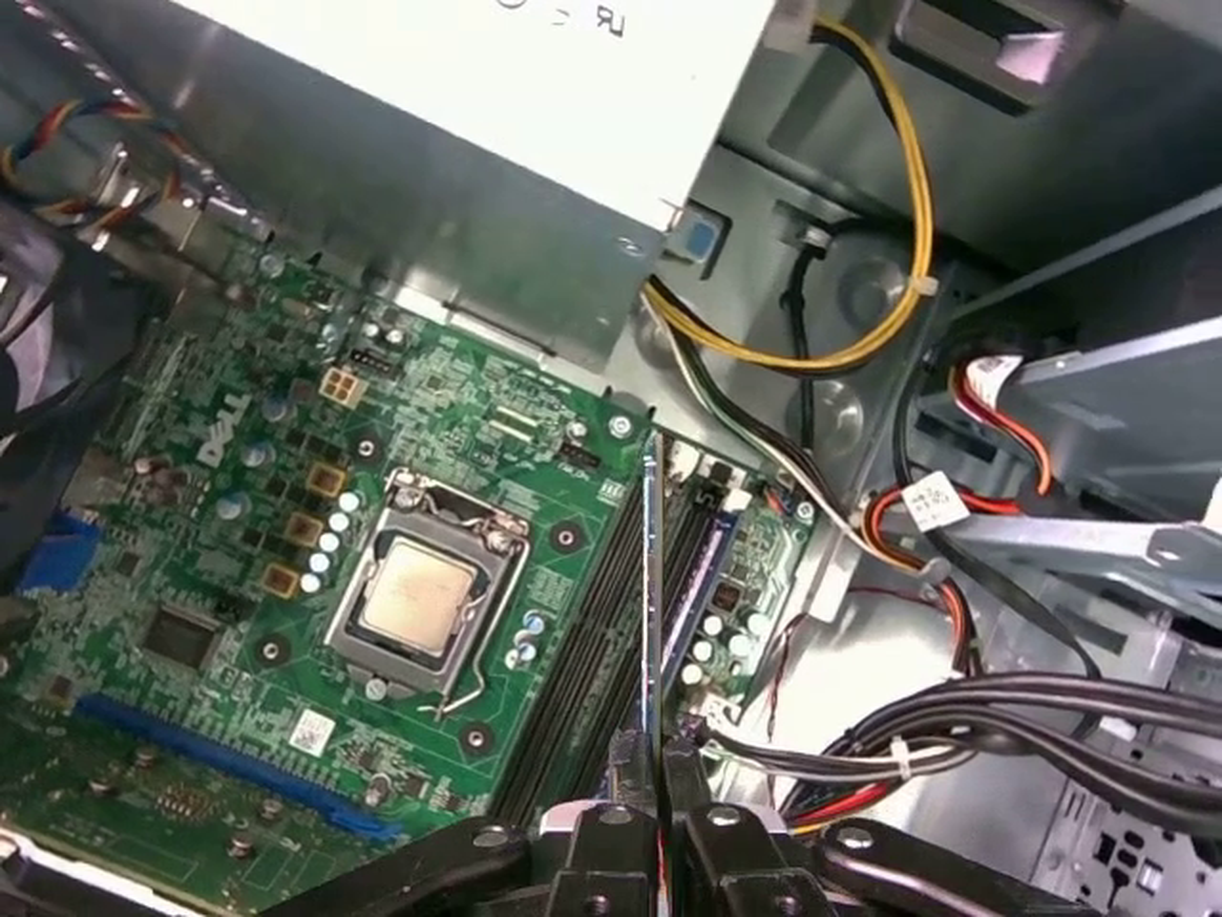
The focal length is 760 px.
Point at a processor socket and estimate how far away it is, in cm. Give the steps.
Pixel: (443, 554)
Endpoints: (391, 692), (472, 497)
Size in pixels = sqrt((472 - 391)^2 + (692 - 497)^2) = 211 px
Actual size: about 7.1 cm
Distance = focal length * actual size / size in pixels = 760 * 7.1 / 211 = 25.6 cm
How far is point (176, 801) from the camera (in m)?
0.213
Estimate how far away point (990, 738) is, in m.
0.211
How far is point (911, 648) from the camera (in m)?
0.289
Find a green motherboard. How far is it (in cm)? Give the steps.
Pixel: (205, 746)
Endpoints: (72, 508), (529, 707)
Size in pixels = sqrt((529 - 72)^2 + (707 - 508)^2) = 498 px
Actual size: about 16.5 cm
Distance = focal length * actual size / size in pixels = 760 * 16.5 / 498 = 25.2 cm
